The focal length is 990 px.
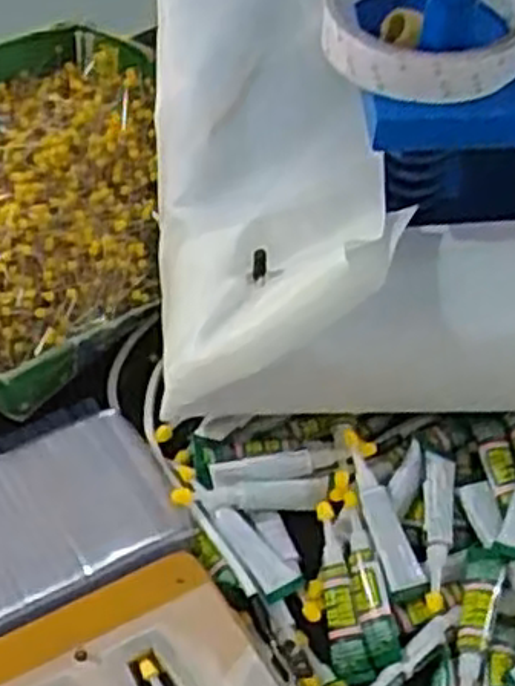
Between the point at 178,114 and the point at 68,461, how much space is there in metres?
0.208

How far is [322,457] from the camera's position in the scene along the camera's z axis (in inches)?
19.03

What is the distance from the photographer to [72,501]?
0.476 meters

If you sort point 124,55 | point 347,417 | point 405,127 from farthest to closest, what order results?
1. point 124,55
2. point 347,417
3. point 405,127

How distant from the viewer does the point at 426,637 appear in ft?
1.399

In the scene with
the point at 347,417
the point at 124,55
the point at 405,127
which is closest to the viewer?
the point at 405,127

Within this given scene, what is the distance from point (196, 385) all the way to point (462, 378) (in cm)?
12.7

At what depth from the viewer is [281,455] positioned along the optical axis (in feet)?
1.571

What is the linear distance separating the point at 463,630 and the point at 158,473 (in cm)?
16.4

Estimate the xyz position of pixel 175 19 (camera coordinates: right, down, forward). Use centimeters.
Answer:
(-5.1, -19.0, 63.5)

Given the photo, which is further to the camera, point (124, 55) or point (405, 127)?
point (124, 55)

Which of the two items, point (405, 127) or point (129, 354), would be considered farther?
point (129, 354)

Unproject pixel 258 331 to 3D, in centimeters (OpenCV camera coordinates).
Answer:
(0.0, -0.4, 43.9)

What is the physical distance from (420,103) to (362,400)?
13.2cm

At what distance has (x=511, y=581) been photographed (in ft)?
1.469

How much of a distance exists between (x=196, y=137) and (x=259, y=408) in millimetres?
157

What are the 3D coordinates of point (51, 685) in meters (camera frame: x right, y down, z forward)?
(-0.083, 0.137, 0.378)

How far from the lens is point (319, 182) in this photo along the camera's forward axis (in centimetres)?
49.2

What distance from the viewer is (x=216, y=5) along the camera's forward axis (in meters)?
0.625

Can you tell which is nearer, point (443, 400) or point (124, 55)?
point (443, 400)

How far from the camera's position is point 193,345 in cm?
44.7

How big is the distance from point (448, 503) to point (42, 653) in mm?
199

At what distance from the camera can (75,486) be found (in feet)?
1.570
